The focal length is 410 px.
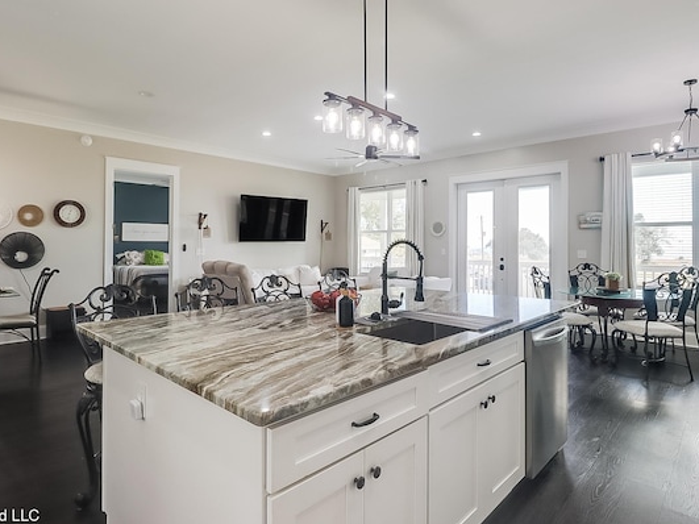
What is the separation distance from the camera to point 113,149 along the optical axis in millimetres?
5665

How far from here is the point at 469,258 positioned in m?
6.95

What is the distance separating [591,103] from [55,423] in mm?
5814

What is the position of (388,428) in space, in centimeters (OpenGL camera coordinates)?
(12, -52, -131)

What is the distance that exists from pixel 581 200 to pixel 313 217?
186 inches

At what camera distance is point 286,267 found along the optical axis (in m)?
7.78

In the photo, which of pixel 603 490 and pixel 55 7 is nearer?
pixel 603 490

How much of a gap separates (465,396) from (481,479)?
0.43m

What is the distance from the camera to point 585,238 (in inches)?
225

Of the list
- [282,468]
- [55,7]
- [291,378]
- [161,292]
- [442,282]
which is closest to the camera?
[282,468]

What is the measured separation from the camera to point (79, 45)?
3.29m

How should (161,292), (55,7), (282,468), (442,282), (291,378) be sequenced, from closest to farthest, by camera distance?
(282,468) → (291,378) → (55,7) → (442,282) → (161,292)

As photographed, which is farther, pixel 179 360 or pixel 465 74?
pixel 465 74

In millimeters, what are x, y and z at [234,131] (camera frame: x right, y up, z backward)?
(-1623, 1850, -5824)

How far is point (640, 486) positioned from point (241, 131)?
18.5 ft

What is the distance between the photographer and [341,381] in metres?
1.17

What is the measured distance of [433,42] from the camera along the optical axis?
3.25 meters

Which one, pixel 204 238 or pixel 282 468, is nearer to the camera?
pixel 282 468

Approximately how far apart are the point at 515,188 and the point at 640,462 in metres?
4.65

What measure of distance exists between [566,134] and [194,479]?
6200 mm

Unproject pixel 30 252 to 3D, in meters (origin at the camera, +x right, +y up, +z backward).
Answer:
(-3.93, 0.12, -5.06)

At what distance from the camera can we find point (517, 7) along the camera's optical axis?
9.15 feet

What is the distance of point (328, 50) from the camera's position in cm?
342
